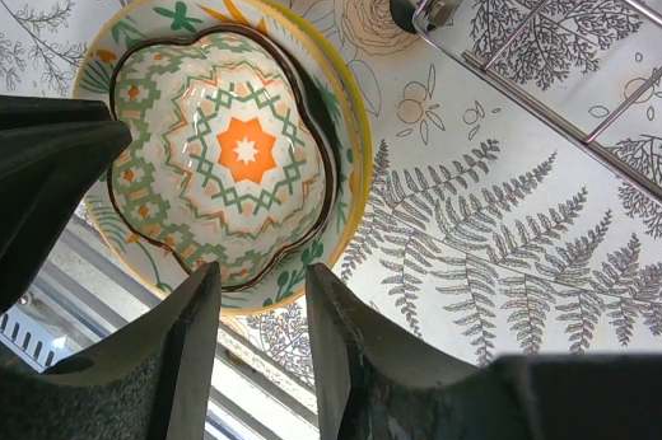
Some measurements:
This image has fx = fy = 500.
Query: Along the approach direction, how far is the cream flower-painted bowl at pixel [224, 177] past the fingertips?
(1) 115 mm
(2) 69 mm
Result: 2
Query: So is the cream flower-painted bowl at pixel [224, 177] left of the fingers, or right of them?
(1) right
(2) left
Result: 2
